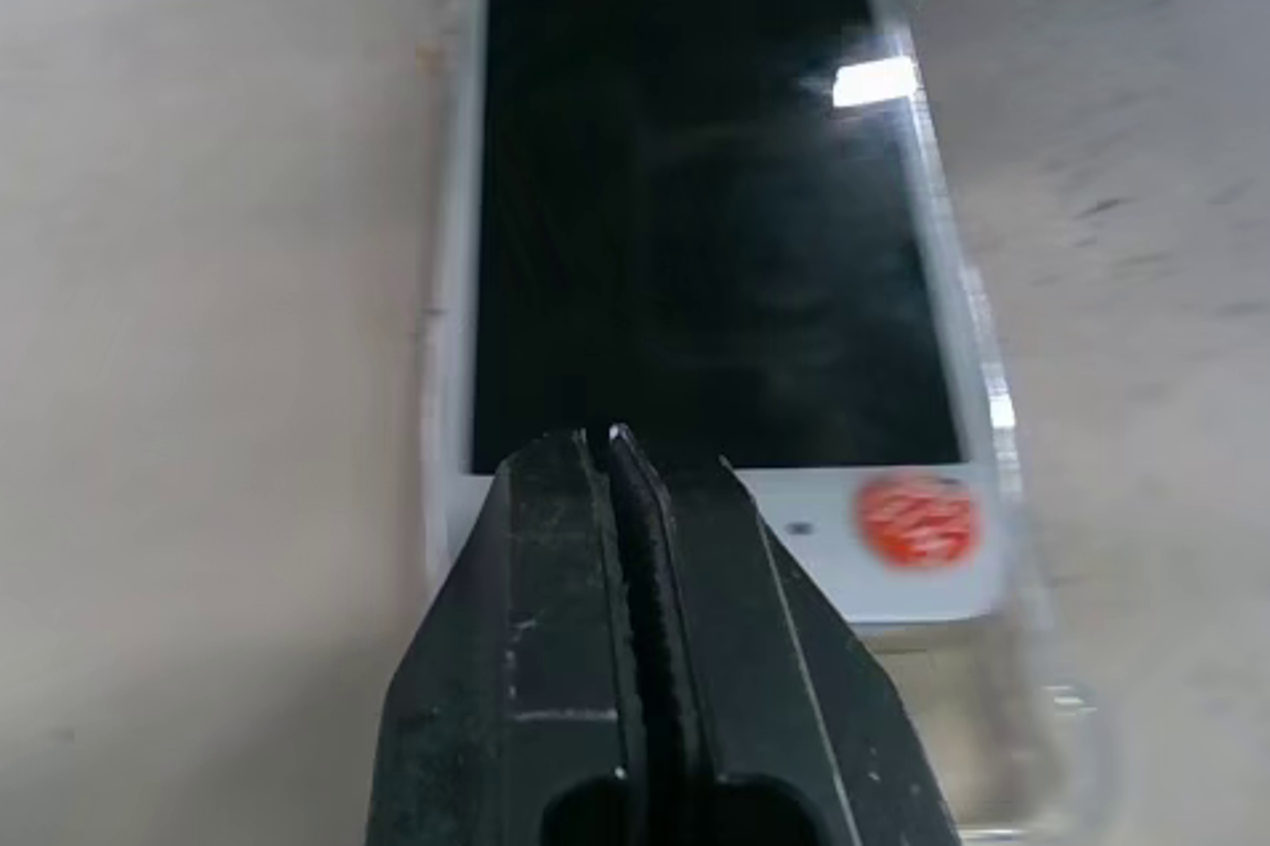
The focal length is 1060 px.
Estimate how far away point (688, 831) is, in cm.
5.9
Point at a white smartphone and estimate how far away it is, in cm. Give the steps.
Pixel: (669, 110)
Endpoints: (440, 227), (951, 227)
Size in pixels = 951 - 440 = 511 px
Physical size ≈ 5.8 cm
Depth = focal length · physical size / size in pixels = 1060 · 5.8 / 511 = 12.0 cm
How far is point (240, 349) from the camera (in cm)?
12.0
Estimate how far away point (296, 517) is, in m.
0.107
